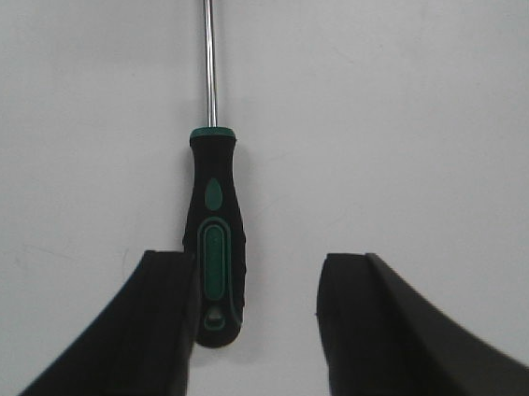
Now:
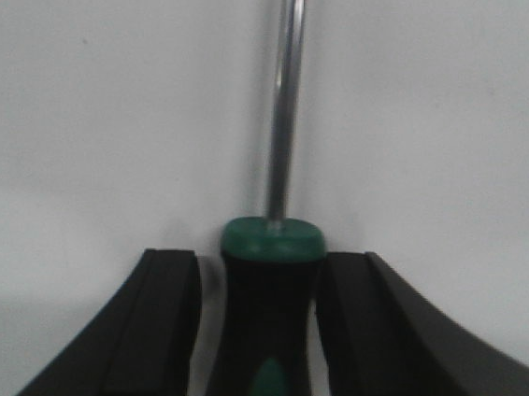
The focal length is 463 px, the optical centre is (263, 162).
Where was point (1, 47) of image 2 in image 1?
[91, 74]
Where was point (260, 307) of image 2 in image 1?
[217, 155]
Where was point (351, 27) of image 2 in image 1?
[246, 48]
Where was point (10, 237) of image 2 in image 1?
[97, 160]
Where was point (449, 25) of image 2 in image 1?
[289, 42]
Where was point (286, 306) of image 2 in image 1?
[228, 154]
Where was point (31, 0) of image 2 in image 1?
[103, 53]
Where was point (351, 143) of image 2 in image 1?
[255, 97]
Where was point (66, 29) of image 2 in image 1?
[120, 63]
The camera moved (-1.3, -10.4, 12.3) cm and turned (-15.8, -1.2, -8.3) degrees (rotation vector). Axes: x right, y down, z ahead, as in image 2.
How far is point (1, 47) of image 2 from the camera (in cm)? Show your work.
In image 1: (91, 74)
Lens distortion: small
Without the rotation = (91, 74) rotated by (15.8, 1.2, 8.3) degrees = (110, -95)
Parallax in y = -95 - 47 = -142 px
Pixels from centre = -95 - 162 = -257 px
Depth = (focal length * move down - pixels from centre * move ahead) / parallax = (463 * (-10.4) - (-257) * 12.3) / (-142) = (-4815.2 - (-3161.1)) / (-142) = -1654.1 / (-142) = 11.6 cm
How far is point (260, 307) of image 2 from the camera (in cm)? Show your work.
In image 1: (217, 155)
Lens distortion: small
Without the rotation = (217, 155) rotated by (15.8, 1.2, 8.3) degrees = (236, 18)
Parallax in y = 18 - 307 = -289 px
Pixels from centre = 18 - 162 = -144 px
Depth = (focal length * move down - pixels from centre * move ahead) / parallax = (463 * (-10.4) - (-144) * 12.3) / (-289) = (-4815.2 - (-1771.2)) / (-289) = -3044 / (-289) = 10.5 cm
